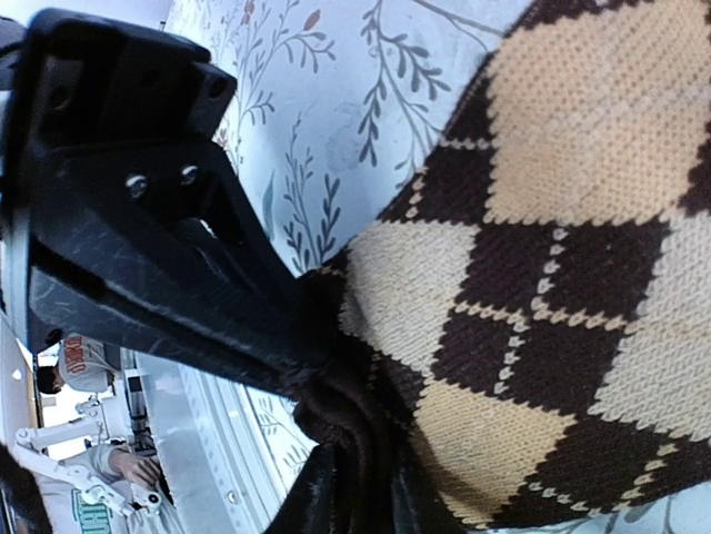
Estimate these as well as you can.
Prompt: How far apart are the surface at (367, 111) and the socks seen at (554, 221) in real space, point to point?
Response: Close to 67 mm.

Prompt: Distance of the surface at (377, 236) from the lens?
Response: Estimated at 90 mm.

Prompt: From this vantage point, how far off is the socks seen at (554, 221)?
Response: Roughly 56 mm from the viewpoint.

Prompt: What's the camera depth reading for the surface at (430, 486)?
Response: Its depth is about 68 mm.

